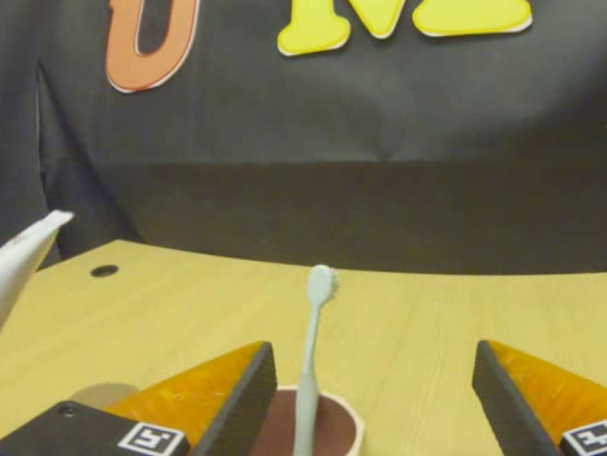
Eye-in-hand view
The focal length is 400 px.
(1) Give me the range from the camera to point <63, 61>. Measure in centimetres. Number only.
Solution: 74.1
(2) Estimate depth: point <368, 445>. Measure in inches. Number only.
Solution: 9.5
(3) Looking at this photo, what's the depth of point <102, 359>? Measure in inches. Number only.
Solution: 14.6
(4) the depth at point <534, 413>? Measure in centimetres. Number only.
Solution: 8.4
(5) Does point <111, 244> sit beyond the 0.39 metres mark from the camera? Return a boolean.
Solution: True
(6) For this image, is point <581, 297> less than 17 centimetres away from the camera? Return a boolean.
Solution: False
